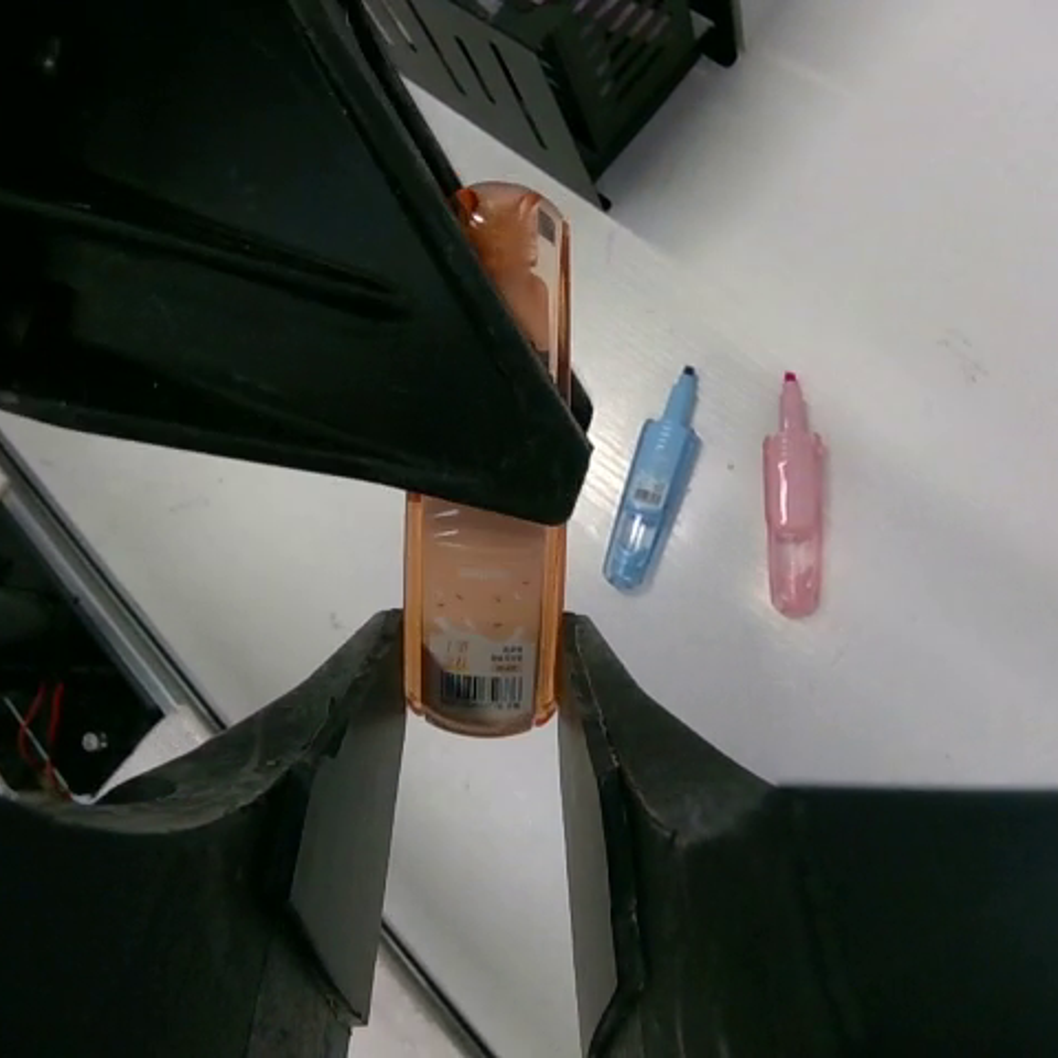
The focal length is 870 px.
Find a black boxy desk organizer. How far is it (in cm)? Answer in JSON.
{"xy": [543, 89], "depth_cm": 37.5}
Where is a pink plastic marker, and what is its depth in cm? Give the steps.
Pixel: (794, 497)
Edges: (793, 373), (793, 616)
Size in the image = 616 - 373 = 243 px
Physical size ≈ 11.5 cm
Distance from the camera = focal length × physical size / size in the image = 870 × 11.5 / 243 = 41.2 cm
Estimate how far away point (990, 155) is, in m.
0.405
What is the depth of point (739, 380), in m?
0.423
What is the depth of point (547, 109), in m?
0.392
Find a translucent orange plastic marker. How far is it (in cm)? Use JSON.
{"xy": [488, 578], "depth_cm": 13.5}
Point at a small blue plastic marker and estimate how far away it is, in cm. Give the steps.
Pixel: (655, 479)
Edges: (619, 589), (692, 369)
Size in the image = √((692 - 619)² + (589 - 369)²) = 232 px
Physical size ≈ 11.4 cm
Distance from the camera = focal length × physical size / size in the image = 870 × 11.4 / 232 = 42.8 cm
